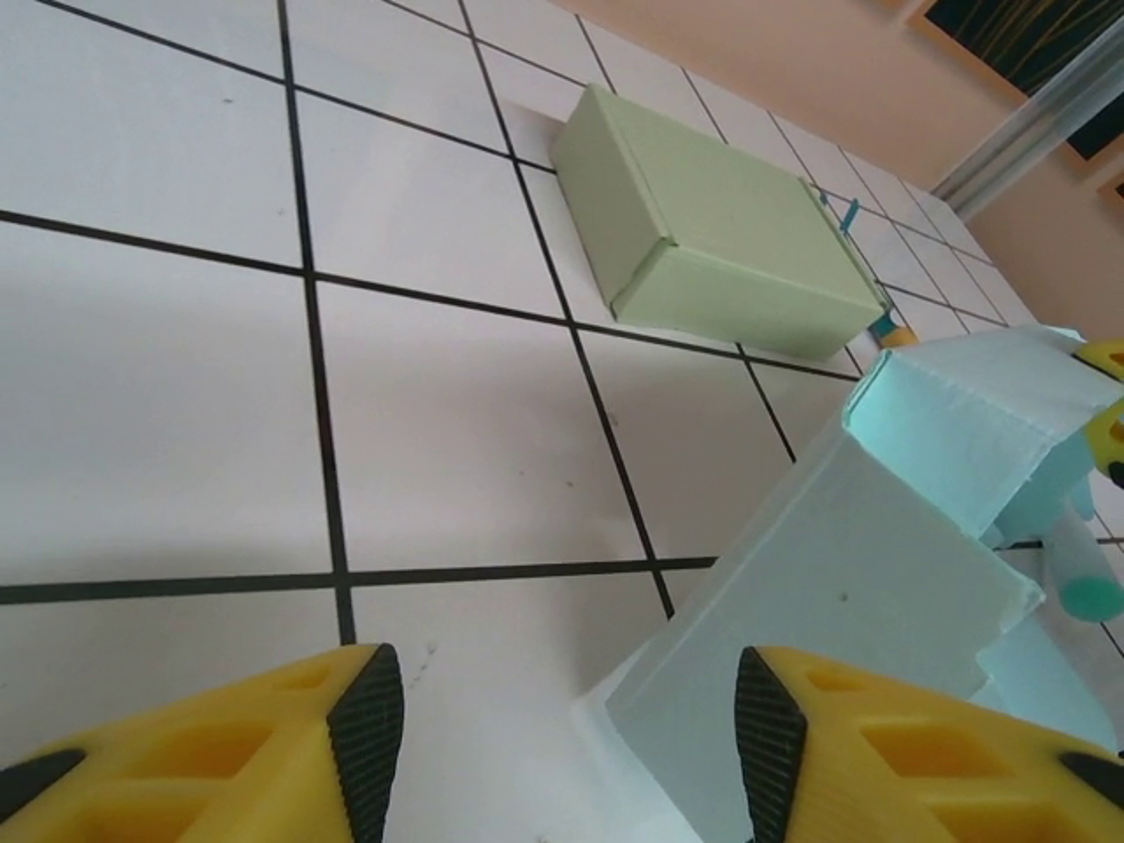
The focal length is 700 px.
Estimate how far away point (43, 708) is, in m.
0.123
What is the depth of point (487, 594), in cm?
18.4
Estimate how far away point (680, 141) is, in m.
0.325
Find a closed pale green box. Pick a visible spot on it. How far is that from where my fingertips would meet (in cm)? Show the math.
Where the fingertips would meet: pixel (569, 678), depth ≈ 9.4 cm
Closed pale green box: pixel (719, 220), depth ≈ 29.7 cm
Ahead = object depth - fingertip depth = 29.7 - 9.4 = 20.3 cm
Right of the fingertips ≈ 6.7 cm
Down from the fingertips ≈ -12.2 cm
Distance = sqrt(ahead^2 + right^2 + down^2) = sqrt(20.3^2 + 6.7^2 + (-12.2)^2) = 24.6 cm
